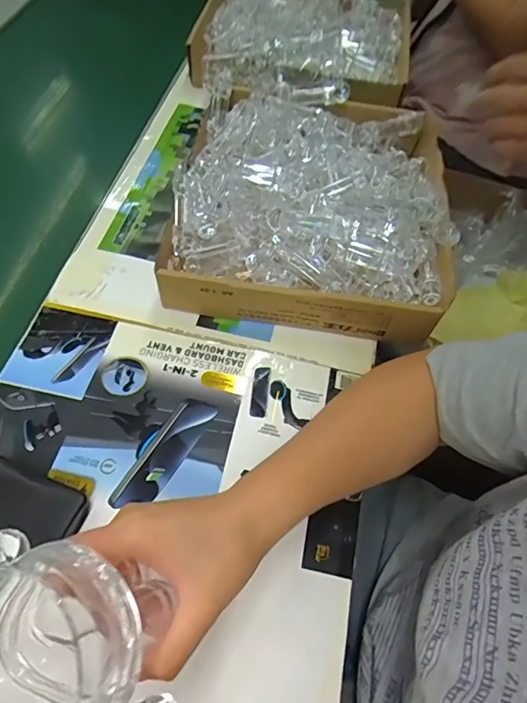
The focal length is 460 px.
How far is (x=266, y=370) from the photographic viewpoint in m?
0.447

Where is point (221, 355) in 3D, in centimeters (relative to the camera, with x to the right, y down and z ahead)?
(-4.1, 0.4, 45.5)

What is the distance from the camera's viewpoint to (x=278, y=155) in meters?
0.514

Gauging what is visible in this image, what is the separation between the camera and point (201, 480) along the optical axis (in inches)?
15.19

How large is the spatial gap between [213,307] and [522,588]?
1.085ft

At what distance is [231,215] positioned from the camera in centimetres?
47.1

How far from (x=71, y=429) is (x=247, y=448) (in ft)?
0.507

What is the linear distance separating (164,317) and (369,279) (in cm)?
21.3

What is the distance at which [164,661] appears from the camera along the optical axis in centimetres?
22.7

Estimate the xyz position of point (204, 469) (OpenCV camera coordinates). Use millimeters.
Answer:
(-50, 100, 392)

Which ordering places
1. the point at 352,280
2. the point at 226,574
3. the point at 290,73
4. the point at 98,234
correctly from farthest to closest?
the point at 290,73
the point at 98,234
the point at 352,280
the point at 226,574

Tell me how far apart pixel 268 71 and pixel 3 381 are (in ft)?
1.579

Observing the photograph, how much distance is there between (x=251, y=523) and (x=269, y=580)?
10.4 centimetres

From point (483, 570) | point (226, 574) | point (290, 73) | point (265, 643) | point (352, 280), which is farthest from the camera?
point (290, 73)

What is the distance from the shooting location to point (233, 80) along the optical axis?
588 mm

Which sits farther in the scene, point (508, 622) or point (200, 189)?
point (200, 189)

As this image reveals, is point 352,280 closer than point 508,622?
No

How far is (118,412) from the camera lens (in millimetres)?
414

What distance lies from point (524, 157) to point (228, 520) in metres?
0.442

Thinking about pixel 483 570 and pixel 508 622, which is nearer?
pixel 508 622

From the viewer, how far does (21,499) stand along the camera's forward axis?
1.174 ft

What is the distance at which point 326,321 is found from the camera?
0.455 metres

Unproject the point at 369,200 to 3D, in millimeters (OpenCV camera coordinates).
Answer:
(107, -152, 466)
